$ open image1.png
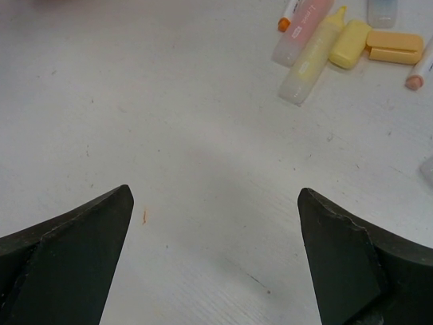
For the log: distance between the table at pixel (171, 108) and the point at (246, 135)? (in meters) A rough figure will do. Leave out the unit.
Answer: 0.08
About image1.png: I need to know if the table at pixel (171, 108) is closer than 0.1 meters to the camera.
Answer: No
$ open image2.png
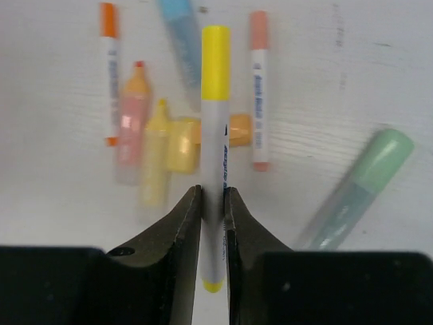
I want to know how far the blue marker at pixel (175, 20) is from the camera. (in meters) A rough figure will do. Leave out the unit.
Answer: 0.25
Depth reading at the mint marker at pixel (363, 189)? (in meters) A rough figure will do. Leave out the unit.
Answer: 0.21
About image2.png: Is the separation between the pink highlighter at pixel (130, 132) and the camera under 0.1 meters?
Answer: No
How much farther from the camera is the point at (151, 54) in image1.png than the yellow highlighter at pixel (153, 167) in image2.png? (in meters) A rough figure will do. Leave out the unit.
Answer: 0.07
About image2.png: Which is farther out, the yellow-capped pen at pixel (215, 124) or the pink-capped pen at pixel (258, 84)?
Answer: pink-capped pen
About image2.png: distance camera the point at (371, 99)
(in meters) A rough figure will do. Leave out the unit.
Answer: 0.23
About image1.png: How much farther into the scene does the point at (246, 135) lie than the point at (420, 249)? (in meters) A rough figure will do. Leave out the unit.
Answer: 0.20
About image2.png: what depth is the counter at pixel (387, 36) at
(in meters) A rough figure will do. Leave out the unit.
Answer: 0.22
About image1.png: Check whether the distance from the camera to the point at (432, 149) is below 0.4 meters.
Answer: Yes
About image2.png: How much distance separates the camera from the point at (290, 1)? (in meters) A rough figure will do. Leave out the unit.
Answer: 0.24
